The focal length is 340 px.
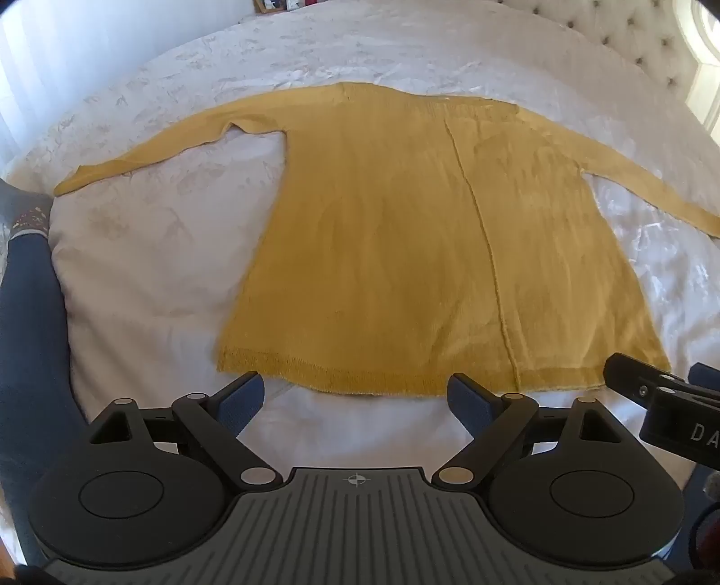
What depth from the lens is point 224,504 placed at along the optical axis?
5.2cm

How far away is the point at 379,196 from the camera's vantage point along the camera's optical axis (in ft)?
1.042

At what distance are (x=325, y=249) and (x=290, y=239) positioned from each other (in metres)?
0.034

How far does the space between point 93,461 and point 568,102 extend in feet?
2.773

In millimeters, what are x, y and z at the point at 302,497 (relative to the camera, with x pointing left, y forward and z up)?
(11, 56, -37)

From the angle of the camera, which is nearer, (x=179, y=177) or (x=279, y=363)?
(x=279, y=363)

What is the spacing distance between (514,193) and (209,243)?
1.056 ft

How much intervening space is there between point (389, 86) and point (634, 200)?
1.425 ft

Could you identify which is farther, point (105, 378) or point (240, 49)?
point (240, 49)

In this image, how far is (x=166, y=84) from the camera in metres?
0.495

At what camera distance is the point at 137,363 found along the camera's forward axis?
8.78 inches

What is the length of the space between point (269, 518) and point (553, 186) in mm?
434

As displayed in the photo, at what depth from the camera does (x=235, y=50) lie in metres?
0.577

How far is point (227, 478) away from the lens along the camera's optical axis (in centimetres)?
6.1

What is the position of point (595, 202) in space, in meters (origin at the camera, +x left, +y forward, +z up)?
(-0.308, 0.337, 0.134)

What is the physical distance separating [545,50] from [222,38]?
931mm

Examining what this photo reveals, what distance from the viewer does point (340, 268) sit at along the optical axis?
0.898 feet

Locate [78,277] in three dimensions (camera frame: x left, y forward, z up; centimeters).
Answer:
(29.3, 25.9, 2.9)

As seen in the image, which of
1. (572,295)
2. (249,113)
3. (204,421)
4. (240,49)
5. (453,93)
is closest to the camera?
(204,421)

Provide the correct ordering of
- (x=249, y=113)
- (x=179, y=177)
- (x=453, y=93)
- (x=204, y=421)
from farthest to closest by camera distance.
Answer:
1. (x=453, y=93)
2. (x=249, y=113)
3. (x=179, y=177)
4. (x=204, y=421)

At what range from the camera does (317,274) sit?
26.9 cm

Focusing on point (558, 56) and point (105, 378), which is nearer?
point (105, 378)

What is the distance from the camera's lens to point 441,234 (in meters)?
0.294
